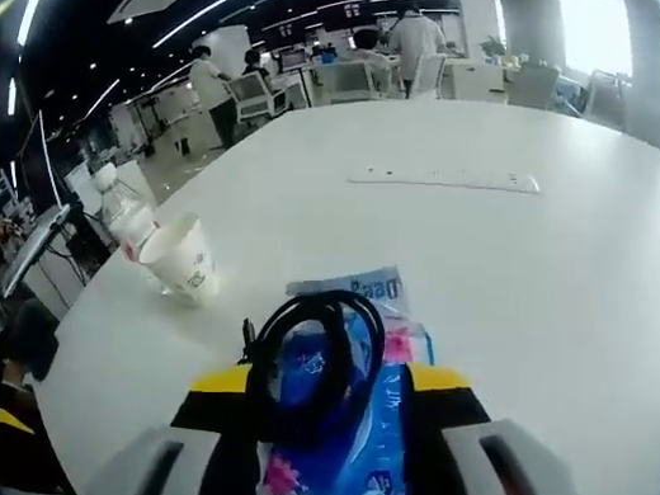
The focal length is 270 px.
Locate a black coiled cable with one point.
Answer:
(314, 335)

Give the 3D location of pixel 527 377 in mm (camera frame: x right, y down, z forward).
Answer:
(145, 94, 139)

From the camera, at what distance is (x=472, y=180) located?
342mm

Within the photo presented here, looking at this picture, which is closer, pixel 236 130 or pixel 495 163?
pixel 495 163

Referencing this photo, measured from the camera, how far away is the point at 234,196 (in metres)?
0.464

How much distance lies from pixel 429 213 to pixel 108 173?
369 mm

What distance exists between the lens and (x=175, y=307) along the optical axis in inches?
10.80

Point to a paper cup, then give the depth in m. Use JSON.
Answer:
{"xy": [182, 258], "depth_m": 0.227}

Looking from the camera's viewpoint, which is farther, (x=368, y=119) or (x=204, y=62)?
(x=204, y=62)

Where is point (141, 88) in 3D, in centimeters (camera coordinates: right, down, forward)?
(-372.6, -321.1, 364.0)

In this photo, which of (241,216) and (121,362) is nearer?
(121,362)

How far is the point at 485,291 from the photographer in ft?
0.680

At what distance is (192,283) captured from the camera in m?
0.244

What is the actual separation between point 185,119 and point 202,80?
59.24 inches

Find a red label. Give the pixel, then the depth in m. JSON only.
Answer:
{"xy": [125, 220], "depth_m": 0.226}

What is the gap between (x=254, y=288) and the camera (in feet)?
0.896

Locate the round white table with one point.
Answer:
[578,286]

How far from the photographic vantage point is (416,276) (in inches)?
9.45

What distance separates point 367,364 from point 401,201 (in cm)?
24.7

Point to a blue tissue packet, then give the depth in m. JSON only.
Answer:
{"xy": [356, 457], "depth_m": 0.105}

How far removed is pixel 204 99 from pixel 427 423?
3.770 m

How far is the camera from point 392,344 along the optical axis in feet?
0.546

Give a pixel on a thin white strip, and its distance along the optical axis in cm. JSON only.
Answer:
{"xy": [444, 179], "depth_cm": 35.7}
